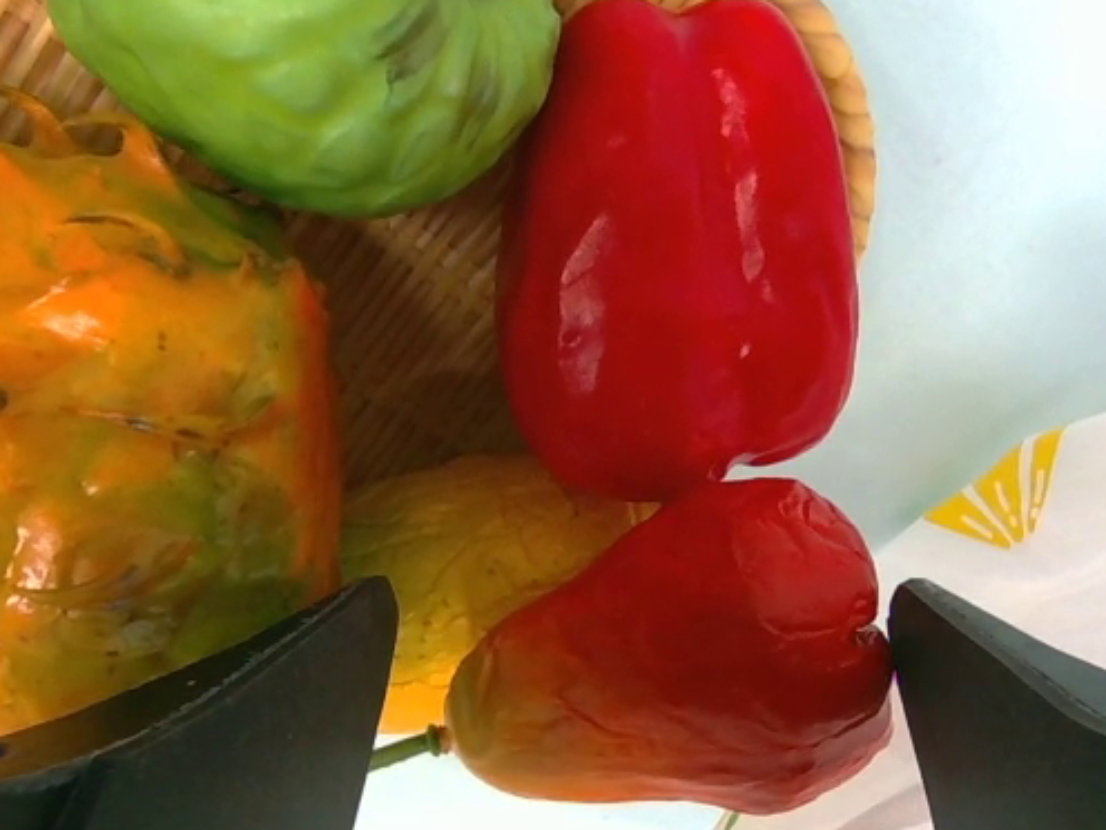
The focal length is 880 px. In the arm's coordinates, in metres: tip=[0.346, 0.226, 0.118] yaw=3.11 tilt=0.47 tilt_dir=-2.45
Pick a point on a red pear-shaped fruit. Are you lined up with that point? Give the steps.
Red pear-shaped fruit: at (681, 657)
Going straight down, the gripper lands at: (628, 578)
Offset right in the picture: about 0.001 m
Offset up in the picture: about -0.001 m
Picture right, in the arm's axes = (cos(yaw), sin(yaw)) = (cos(3.11), sin(3.11)) = (-1.000, 0.032)
Picture up, in the arm's axes = (-sin(yaw), cos(yaw)) = (-0.032, -1.000)
Move = offset right * picture right + offset up * picture up = 0.001 * (-1.000, 0.032) + (-0.001) * (-0.032, -1.000) = (-0.001, 0.001) m
New position = tip + move = (0.346, 0.226) + (-0.001, 0.001) = (0.345, 0.227) m
Length of the move = sqrt((-0.001)^2 + 0.001^2) = 0.001 m
Lined up (within 0.02 m)? 0.001 < 0.02, so yes
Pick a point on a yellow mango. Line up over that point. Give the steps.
Yellow mango: at (482, 558)
Going straight down, the gripper lands at: (628, 578)
Offset right in the picture: about -0.020 m
Offset up in the picture: about -0.015 m, ignoring height (the point only appears above the landing spot because of the viewpoint)
Picture right, in the arm's axes = (cos(yaw), sin(yaw)) = (cos(3.11), sin(3.11)) = (-1.000, 0.032)
Picture up, in the arm's axes = (-sin(yaw), cos(yaw)) = (-0.032, -1.000)
Move = offset right * picture right + offset up * picture up = -0.020 * (-1.000, 0.032) + (-0.015) * (-0.032, -1.000) = (0.020, 0.014) m
New position = tip + move = (0.346, 0.226) + (0.020, 0.014) = (0.366, 0.240) m
Length of the move = sqrt(0.020^2 + 0.014^2) = 0.024 m
Lined up to begin with (within 0.02 m)? 0.024 >= 0.02, so no
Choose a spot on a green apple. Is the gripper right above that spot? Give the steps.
Green apple: at (304, 54)
Going straight down, the gripper lands at: (628, 578)
Offset right in the picture: about -0.035 m
Offset up in the picture: about 0.080 m
Picture right, in the arm's axes = (cos(yaw), sin(yaw)) = (cos(3.11), sin(3.11)) = (-1.000, 0.032)
Picture up, in the arm's axes = (-sin(yaw), cos(yaw)) = (-0.032, -1.000)
Move = offset right * picture right + offset up * picture up = -0.035 * (-1.000, 0.032) + 0.080 * (-0.032, -1.000) = (0.032, -0.081) m
New position = tip + move = (0.346, 0.226) + (0.032, -0.081) = (0.378, 0.145) m
Length of the move = sqrt(0.032^2 + (-0.081)^2) = 0.087 m
Lined up (within 0.02 m)? 0.087 >= 0.02, so no
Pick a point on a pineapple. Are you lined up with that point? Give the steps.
Pineapple: at (103, 400)
Going straight down, the gripper lands at: (628, 578)
Offset right in the picture: about -0.067 m
Offset up in the picture: about 0.045 m
Picture right, in the arm's axes = (cos(yaw), sin(yaw)) = (cos(3.11), sin(3.11)) = (-1.000, 0.032)
Picture up, in the arm's axes = (-sin(yaw), cos(yaw)) = (-0.032, -1.000)
Move = offset right * picture right + offset up * picture up = -0.067 * (-1.000, 0.032) + 0.045 * (-0.032, -1.000) = (0.066, -0.047) m
New position = tip + move = (0.346, 0.226) + (0.066, -0.047) = (0.412, 0.179) m
Length of the move = sqrt(0.066^2 + (-0.047)^2) = 0.081 m
Lined up (within 0.02 m)? 0.081 >= 0.02, so no
